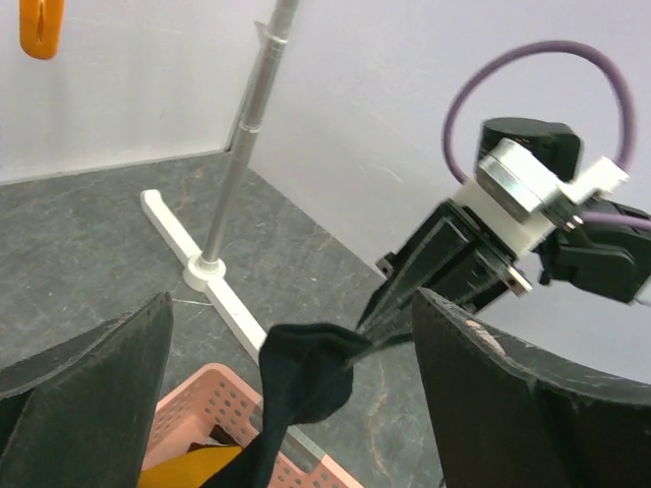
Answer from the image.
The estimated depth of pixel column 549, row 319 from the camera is 762 millimeters.
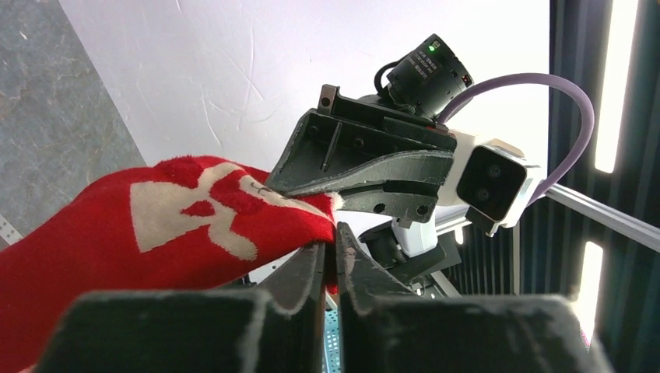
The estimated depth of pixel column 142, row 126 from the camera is 646 millimeters.
